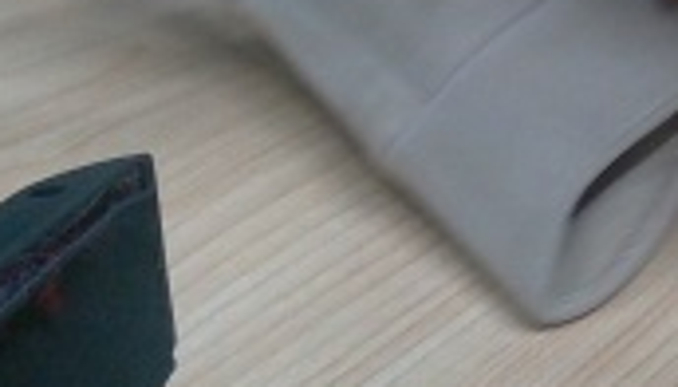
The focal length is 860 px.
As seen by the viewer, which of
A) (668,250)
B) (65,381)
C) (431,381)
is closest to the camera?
(65,381)

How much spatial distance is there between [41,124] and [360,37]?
102mm

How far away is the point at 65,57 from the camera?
30.2cm

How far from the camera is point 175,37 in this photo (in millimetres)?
307

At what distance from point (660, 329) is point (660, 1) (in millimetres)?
82

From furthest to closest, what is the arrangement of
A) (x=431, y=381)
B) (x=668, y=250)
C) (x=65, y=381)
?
(x=668, y=250) > (x=431, y=381) > (x=65, y=381)

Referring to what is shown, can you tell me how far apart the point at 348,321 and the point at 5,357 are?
0.12 metres

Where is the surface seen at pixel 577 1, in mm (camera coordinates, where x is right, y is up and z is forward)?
(59, 47, 201)

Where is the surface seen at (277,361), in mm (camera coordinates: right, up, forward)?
(-11, -33, 178)

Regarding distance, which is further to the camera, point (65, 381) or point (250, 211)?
point (250, 211)

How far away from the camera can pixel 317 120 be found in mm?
254

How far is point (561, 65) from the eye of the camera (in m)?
0.20

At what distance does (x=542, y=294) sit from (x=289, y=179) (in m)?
0.08

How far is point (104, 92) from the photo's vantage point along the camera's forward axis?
0.915ft

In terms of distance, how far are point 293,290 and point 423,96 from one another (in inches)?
2.22

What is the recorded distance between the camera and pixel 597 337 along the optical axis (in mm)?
172

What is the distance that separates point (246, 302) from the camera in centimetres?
19.3

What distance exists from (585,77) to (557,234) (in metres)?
0.04

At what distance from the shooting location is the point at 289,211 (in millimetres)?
219

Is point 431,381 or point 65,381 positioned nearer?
point 65,381

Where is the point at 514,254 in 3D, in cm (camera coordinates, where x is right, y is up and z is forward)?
(3.9, -1.4, 18.6)

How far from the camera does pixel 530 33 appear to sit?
0.662 ft
